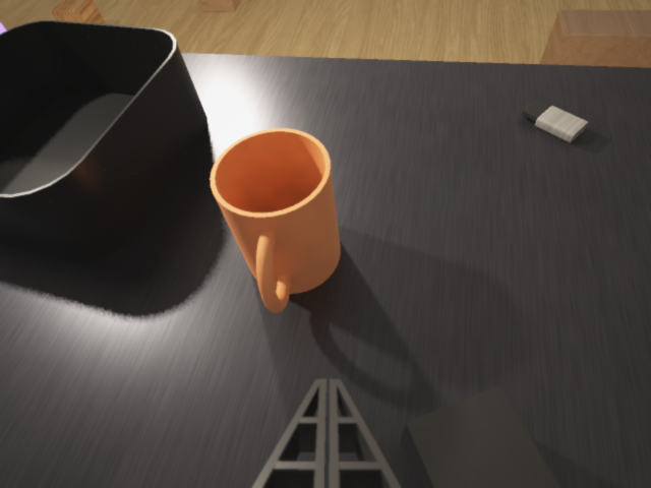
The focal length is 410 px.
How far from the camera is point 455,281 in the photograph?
32.0 cm

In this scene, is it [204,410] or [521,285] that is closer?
[204,410]

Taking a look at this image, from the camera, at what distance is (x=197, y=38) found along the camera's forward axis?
7.825ft

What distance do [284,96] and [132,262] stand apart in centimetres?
25.1

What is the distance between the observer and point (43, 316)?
338 millimetres

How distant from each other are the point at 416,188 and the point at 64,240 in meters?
0.30

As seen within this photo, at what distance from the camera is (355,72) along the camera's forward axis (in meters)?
0.48

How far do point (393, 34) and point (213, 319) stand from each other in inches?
89.88

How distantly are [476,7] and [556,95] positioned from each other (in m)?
2.27

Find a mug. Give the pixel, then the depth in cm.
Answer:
(273, 186), 33.2 cm

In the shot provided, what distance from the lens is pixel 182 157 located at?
0.42m

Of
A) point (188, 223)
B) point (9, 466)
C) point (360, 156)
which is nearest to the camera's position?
point (9, 466)

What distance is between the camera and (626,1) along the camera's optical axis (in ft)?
7.13

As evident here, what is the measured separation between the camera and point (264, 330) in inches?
12.27

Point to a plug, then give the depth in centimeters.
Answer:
(554,121), 39.2 centimeters

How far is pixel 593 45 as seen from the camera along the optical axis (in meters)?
1.60

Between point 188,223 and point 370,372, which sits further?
point 188,223

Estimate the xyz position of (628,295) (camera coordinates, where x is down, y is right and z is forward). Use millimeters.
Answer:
(38, 222, 300)

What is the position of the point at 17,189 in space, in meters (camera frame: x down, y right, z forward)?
(-0.056, -0.318, 0.423)
